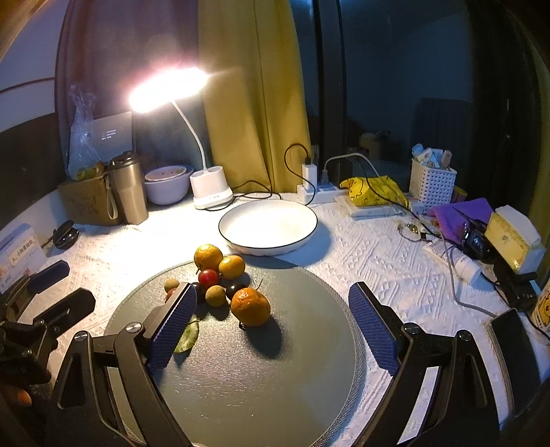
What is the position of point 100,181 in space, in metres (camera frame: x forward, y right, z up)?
(0.362, -0.394, 0.101)

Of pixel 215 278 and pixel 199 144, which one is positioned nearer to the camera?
pixel 215 278

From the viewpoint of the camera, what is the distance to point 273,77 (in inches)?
15.57

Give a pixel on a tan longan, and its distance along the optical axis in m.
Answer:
(216, 295), 0.236 m

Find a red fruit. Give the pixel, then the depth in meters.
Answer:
[208, 278], 0.259 meters

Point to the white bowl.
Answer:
[309, 223]

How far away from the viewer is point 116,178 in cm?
36.6

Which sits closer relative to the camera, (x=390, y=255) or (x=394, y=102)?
(x=390, y=255)

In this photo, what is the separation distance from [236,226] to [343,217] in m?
0.222

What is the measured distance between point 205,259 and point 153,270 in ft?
0.367

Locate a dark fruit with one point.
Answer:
[235,288]

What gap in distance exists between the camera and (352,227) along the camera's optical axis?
394 millimetres

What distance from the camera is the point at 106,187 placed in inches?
14.64

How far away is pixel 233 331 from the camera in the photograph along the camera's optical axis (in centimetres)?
21.2

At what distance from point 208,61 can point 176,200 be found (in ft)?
1.207

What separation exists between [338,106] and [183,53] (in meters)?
0.447

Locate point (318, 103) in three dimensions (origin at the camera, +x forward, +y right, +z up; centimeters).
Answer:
(48.9, 12.3, 32.3)

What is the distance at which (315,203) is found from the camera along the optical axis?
49.4 centimetres

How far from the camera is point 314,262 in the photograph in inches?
12.42

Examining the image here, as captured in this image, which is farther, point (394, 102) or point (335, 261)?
point (394, 102)

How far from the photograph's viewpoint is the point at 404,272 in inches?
10.62

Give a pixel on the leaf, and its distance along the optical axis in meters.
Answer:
(187,338), 0.198 meters

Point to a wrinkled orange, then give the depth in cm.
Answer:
(250, 306), 20.1 cm
